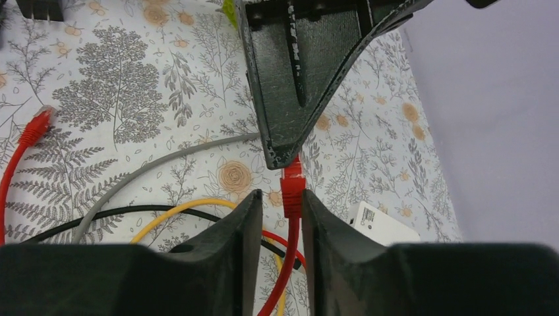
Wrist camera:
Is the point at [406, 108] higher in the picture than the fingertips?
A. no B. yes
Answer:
B
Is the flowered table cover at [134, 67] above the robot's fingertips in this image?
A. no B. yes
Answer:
B
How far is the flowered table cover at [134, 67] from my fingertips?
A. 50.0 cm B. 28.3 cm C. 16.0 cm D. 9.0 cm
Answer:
B
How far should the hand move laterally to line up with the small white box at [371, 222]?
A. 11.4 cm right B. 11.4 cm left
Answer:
A
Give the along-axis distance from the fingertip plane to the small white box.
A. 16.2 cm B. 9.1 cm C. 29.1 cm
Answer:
B
